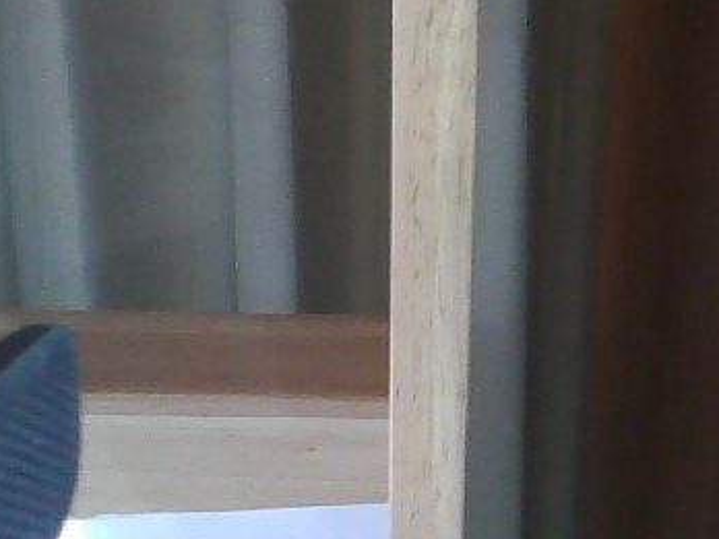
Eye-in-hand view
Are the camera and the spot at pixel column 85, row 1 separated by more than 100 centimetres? no
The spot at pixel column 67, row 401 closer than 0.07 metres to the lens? no
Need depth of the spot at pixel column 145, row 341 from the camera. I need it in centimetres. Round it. 53 centimetres
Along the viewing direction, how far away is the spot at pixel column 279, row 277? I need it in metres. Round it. 0.65 metres
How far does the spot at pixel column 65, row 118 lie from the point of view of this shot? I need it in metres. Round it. 0.61 metres
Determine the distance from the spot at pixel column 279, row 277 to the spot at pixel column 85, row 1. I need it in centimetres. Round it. 20 centimetres
